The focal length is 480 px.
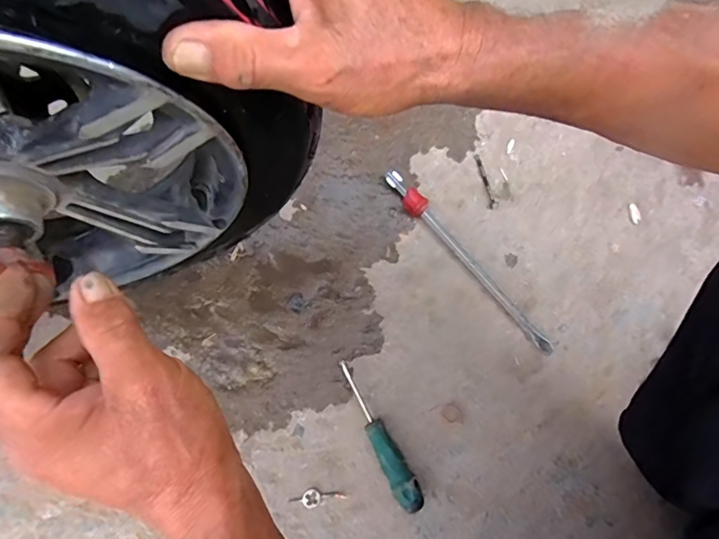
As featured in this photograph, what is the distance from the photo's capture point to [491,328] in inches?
21.37

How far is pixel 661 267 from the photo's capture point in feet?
1.846

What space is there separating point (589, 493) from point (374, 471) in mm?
231

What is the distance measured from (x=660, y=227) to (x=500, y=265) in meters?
0.200

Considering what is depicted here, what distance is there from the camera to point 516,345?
539 millimetres

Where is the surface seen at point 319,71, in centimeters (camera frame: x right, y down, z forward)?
(-1.7, -8.1, 19.6)

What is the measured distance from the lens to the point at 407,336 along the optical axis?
53.9 cm

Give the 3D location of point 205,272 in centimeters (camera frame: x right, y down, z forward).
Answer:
(-17.5, 0.4, 54.4)

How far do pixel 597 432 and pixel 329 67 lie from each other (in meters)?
0.498

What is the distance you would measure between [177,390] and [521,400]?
0.418 m

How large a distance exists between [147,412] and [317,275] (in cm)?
35.0

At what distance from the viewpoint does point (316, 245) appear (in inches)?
21.80

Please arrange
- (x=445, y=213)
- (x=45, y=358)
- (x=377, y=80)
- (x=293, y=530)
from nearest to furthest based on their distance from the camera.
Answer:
(x=377, y=80) < (x=45, y=358) < (x=293, y=530) < (x=445, y=213)

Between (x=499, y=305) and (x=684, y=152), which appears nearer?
(x=684, y=152)

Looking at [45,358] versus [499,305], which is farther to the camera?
[499,305]

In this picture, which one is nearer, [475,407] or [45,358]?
[45,358]

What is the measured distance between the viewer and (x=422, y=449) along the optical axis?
1.690 ft

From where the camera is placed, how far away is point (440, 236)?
0.555 m

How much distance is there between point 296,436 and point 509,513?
0.785ft

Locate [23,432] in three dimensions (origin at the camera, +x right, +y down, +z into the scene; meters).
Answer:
(-0.137, 0.066, 0.195)

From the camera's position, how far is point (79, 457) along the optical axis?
196 mm

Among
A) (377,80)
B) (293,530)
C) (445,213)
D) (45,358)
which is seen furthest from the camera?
(445,213)

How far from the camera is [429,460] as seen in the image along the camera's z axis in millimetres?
513
